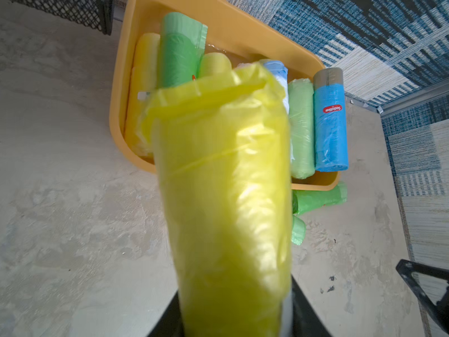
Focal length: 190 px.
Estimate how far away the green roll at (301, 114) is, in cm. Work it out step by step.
Real span ≈ 14.5 cm
Opposite edges: (300, 79), (303, 178)
Apparent span = sqrt((303 - 300)^2 + (178 - 79)^2) = 99 px
Depth = focal length * real span / apparent span = 190 * 14.5 / 99 = 27.8 cm
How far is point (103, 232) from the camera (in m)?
0.208
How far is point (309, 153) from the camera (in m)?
0.273
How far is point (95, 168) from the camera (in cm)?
21.6
